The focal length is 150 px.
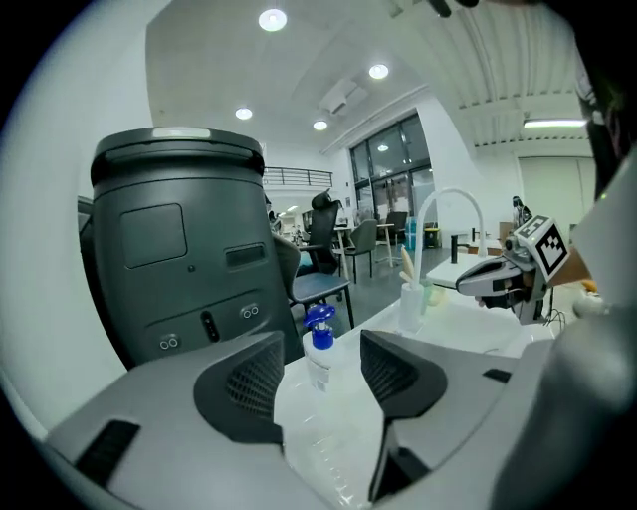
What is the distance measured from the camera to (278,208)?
19.553ft

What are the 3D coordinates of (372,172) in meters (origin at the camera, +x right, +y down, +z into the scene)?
(2.130, -3.422, 5.452)

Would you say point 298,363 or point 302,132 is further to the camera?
point 302,132

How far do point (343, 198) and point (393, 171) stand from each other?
2.587m

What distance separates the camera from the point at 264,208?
1.572ft

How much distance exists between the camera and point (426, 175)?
3765mm

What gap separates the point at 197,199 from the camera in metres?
0.296

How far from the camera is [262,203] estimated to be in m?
0.469

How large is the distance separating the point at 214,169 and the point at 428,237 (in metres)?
4.625

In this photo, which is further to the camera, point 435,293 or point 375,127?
point 375,127

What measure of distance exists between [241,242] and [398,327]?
19.08 inches

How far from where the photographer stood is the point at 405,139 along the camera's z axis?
3948 millimetres

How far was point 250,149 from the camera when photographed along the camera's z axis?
33.5 cm

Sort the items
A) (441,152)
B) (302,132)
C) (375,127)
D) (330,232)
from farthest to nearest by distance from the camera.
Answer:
(302,132) → (375,127) → (441,152) → (330,232)

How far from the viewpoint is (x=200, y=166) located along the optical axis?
0.948ft

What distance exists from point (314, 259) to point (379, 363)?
112.4 cm

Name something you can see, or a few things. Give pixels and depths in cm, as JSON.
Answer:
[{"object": "dark grey cabinet", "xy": [179, 260], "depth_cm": 27.4}]

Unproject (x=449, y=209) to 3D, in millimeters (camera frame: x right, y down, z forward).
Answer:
(3295, -1210, 3047)
